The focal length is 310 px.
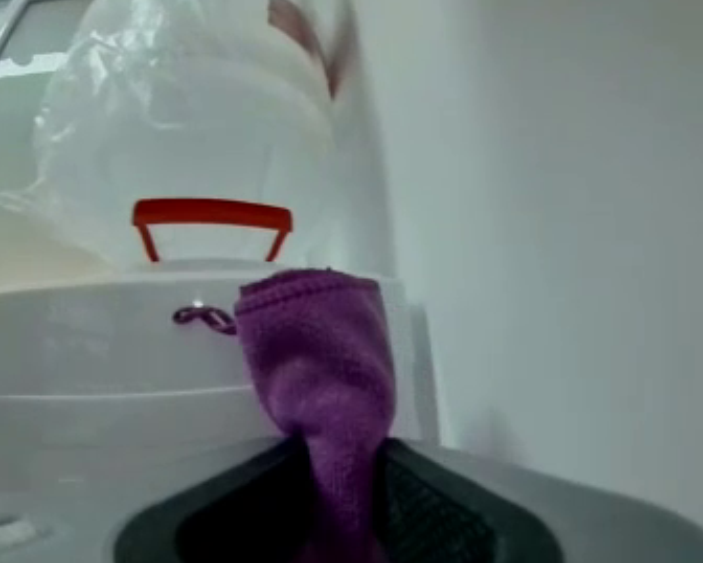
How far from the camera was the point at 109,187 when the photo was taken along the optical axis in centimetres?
17.8

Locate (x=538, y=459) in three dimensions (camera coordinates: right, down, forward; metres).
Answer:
(0.081, 0.077, 0.115)

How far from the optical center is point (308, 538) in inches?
3.60

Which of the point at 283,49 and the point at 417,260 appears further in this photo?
the point at 283,49

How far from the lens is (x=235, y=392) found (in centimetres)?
14.0

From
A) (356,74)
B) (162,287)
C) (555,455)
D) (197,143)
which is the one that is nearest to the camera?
(555,455)

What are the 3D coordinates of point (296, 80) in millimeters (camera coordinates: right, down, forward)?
(-45, -166, 232)

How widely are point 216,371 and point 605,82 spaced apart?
0.195 metres

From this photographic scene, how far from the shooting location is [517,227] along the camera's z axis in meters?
0.125

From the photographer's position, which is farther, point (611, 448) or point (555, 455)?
point (555, 455)

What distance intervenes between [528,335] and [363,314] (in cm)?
7.3

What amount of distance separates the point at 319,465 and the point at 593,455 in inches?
3.93

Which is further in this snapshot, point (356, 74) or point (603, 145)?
point (356, 74)

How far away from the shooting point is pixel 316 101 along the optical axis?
0.248 meters

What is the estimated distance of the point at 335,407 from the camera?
98mm

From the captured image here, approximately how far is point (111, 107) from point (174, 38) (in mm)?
76

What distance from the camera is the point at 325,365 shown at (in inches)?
3.99

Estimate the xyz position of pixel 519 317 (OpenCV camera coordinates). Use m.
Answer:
(0.073, 0.015, 0.127)

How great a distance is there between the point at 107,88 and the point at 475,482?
27.7 centimetres

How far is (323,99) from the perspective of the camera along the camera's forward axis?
0.835 feet

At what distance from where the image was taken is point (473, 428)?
0.153 m

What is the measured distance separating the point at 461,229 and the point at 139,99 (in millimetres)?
218

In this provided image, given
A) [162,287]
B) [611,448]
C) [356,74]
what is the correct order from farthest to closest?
[356,74], [162,287], [611,448]
